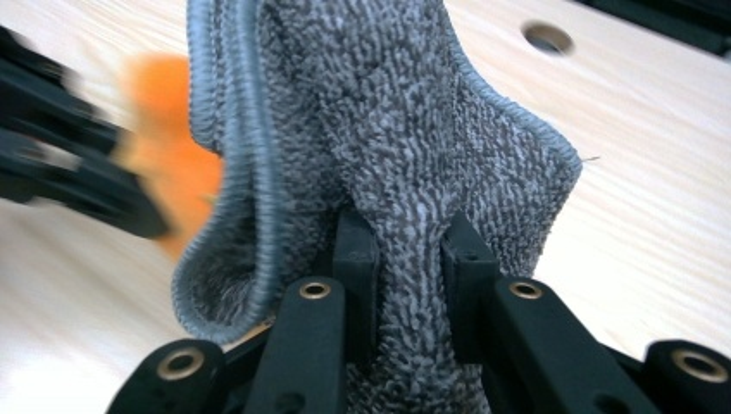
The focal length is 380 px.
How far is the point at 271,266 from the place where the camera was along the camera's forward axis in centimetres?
9.4

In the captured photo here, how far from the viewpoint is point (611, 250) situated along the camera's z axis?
0.789 ft

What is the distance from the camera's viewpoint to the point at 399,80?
85 mm

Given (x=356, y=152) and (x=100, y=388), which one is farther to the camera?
(x=100, y=388)

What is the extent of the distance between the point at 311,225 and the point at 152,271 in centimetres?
15.2

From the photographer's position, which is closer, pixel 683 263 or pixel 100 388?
pixel 100 388

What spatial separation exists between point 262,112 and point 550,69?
0.33m

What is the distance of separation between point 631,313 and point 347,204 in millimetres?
213

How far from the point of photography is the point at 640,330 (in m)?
0.21

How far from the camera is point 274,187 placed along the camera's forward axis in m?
0.09

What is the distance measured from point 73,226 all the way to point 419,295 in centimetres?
22.3

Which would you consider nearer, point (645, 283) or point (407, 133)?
point (407, 133)

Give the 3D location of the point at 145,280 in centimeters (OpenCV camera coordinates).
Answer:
(-11.8, 4.0, 20.0)

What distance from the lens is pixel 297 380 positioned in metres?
0.05

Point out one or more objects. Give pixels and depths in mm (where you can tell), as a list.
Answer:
- grey cloth [397, 112]: 85 mm
- orange plush [166, 145]

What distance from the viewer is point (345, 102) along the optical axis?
8.6 cm

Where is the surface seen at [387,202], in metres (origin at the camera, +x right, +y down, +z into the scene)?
(0.005, -0.001, 0.085)

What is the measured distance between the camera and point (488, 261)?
7.5cm
